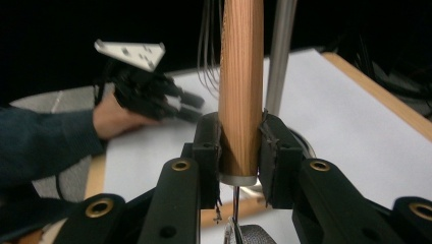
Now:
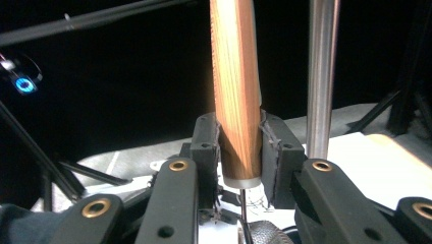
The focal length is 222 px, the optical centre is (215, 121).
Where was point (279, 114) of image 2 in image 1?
hidden
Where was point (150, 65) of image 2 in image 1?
out of view
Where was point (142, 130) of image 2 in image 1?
[87, 67]
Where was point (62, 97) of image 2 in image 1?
out of view
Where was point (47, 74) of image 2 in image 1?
out of view
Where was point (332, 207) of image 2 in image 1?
on the gripper
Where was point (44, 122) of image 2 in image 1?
out of view
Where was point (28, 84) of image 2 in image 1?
out of view
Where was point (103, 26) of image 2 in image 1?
out of view
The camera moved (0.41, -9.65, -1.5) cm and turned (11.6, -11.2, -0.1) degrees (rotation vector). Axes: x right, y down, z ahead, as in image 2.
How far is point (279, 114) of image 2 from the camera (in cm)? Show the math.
Same point in image 1: hidden, so can't triangulate
Depth by eye ≈ 142.7 cm
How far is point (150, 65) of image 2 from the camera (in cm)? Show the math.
Same point in image 1: out of view, so can't triangulate
Depth by eye ≈ 120.6 cm
